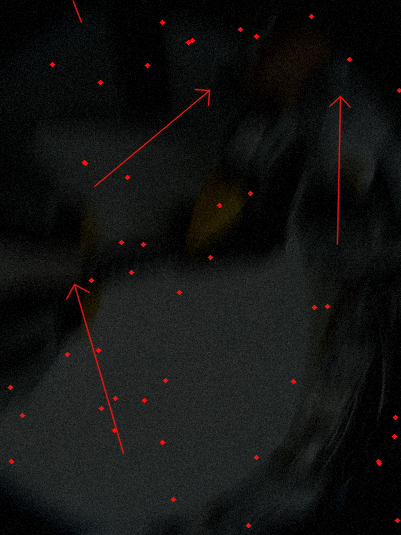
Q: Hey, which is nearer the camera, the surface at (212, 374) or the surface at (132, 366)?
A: The surface at (132, 366)
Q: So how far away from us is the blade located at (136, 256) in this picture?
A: Approximately 0.127 m
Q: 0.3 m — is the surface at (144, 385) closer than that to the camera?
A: Yes
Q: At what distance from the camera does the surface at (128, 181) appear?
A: Approximately 0.139 m
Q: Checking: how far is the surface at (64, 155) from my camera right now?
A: Approximately 0.104 m
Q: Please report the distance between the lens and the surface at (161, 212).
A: Approximately 0.156 m
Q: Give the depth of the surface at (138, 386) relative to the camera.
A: Approximately 0.130 m
